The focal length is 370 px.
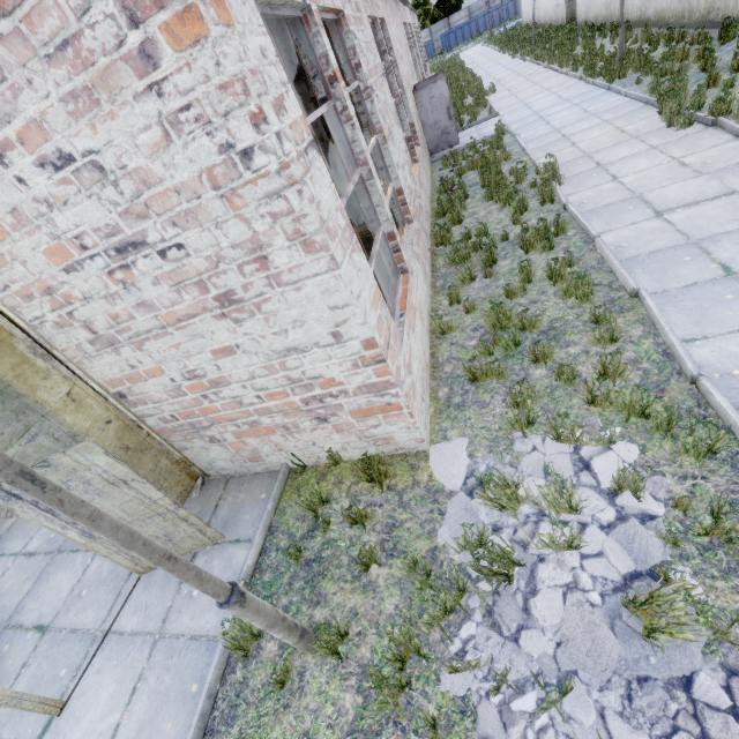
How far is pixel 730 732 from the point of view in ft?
7.16

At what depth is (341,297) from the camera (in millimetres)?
3195

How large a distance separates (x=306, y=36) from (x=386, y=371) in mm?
3639

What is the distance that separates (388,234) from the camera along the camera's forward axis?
529 cm

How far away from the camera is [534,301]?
18.9 feet

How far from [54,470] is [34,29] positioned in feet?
11.0

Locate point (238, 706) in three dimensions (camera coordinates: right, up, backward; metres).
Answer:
(-1.17, -3.01, -3.30)

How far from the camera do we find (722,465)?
3.19 metres

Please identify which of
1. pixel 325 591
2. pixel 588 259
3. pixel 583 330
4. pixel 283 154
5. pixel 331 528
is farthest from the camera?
pixel 588 259

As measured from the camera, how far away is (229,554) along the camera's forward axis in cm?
454

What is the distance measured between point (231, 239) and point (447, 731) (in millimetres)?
4023

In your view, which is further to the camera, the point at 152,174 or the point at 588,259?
the point at 588,259

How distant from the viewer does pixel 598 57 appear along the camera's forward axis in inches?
585

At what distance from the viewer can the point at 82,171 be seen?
2.73m

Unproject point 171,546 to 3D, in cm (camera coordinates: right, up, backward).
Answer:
(-237, -212, -443)

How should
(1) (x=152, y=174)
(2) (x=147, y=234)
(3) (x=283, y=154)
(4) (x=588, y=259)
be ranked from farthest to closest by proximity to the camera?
(4) (x=588, y=259) > (2) (x=147, y=234) > (1) (x=152, y=174) > (3) (x=283, y=154)

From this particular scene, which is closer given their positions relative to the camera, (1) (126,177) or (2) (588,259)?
(1) (126,177)

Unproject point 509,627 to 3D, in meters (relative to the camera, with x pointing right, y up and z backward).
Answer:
(1.12, -2.05, -2.94)

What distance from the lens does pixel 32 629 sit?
16.0 feet

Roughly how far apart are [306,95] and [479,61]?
92.3ft

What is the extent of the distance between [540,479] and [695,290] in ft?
11.1

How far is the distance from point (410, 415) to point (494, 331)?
2.26 metres

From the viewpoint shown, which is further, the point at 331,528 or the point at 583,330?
the point at 583,330
